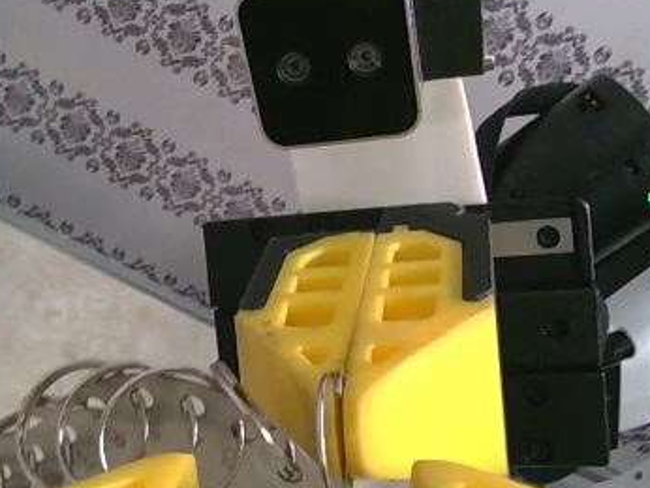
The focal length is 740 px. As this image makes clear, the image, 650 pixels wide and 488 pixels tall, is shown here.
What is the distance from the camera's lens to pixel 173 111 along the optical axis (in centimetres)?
69.0

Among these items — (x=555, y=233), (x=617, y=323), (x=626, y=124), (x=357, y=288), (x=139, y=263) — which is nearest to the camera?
(x=357, y=288)

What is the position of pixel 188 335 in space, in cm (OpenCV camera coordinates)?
(-12.2, 8.1, 65.7)

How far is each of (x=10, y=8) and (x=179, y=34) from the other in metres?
0.16

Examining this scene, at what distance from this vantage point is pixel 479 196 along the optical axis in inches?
7.79

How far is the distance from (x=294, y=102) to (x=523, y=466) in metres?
0.11

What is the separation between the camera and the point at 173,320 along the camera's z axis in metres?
0.66

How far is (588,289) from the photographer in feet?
0.62

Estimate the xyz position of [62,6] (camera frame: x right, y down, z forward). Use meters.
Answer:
(-0.238, -0.215, 0.654)

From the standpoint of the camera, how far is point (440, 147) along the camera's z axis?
194 mm

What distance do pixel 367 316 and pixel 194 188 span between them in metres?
0.60

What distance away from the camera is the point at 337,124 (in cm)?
19.4

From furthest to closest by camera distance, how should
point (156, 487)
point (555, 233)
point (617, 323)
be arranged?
point (617, 323), point (555, 233), point (156, 487)

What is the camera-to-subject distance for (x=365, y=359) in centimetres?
12.4

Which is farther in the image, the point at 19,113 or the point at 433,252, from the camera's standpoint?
the point at 19,113

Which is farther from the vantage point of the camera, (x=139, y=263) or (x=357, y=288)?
(x=139, y=263)

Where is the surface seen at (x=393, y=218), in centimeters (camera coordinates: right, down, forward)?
(1.7, -0.6, 18.3)

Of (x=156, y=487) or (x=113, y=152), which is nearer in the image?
(x=156, y=487)

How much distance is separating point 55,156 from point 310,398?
0.66 meters

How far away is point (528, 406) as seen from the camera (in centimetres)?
19.0

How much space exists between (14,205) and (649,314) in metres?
0.64

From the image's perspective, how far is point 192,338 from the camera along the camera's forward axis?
0.66 meters

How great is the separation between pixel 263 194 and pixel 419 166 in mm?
532
